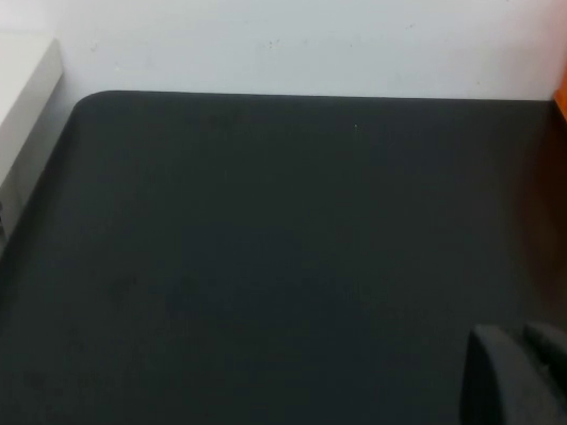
distance from camera to the surface at (219,74):
59.2 cm.
distance from camera to the surface at (204,56):
58.3 cm.
farther one between the surface at (240,415) and the surface at (160,25):
The surface at (160,25).
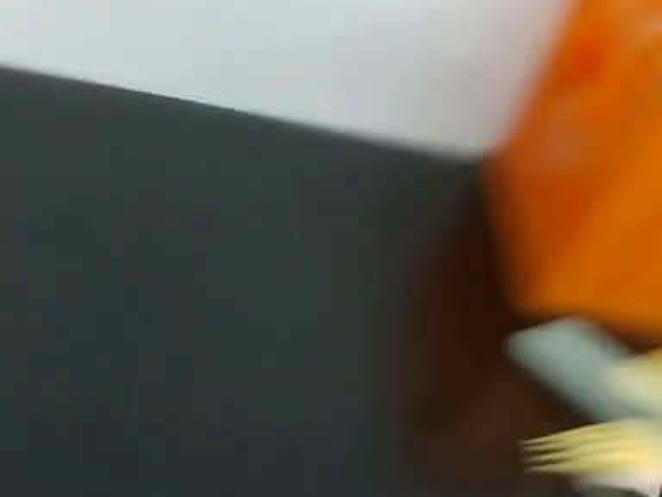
distance from camera to the surface at (26,144):
50.1 cm.
distance from camera to the surface at (197,254):
47.1 cm.
farther one between the surface at (114,339) and the surface at (559,104):
The surface at (559,104).
